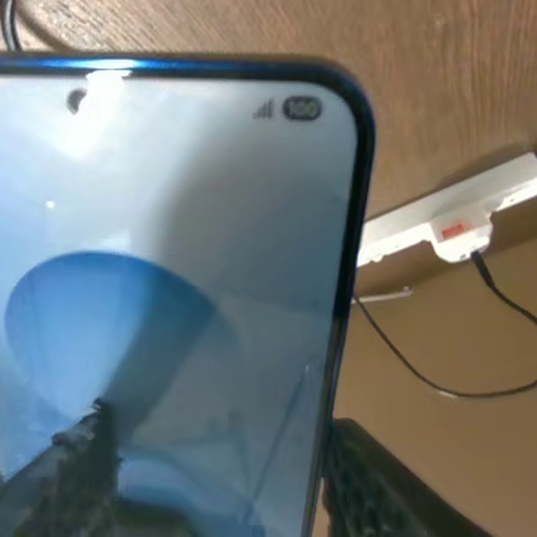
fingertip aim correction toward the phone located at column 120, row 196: Left 1 cm, up 5 cm.
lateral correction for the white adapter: Right 19 cm.
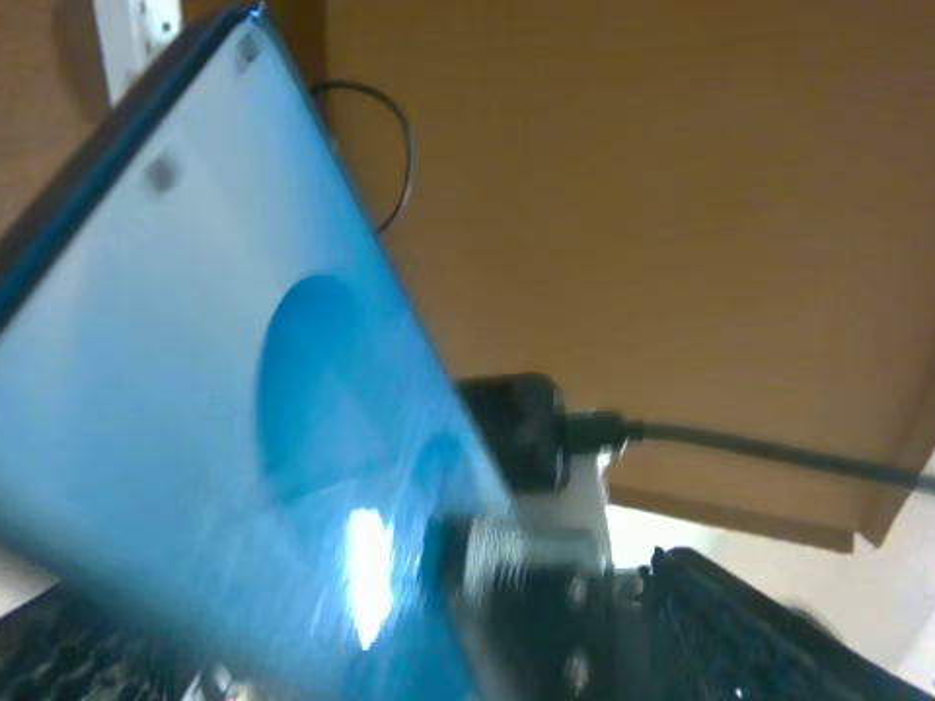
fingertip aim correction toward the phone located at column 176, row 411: Left 2 cm, up 4 cm.
